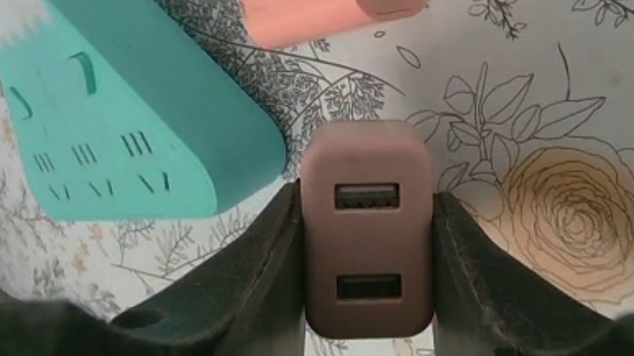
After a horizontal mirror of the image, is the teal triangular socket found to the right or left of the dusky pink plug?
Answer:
Right.
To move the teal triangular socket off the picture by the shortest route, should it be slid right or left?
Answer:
Left.
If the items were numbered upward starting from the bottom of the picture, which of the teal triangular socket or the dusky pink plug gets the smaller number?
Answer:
The dusky pink plug.
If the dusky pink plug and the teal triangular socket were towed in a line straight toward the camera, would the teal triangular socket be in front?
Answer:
No.
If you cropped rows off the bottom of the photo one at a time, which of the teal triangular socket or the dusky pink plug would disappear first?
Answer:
The dusky pink plug.
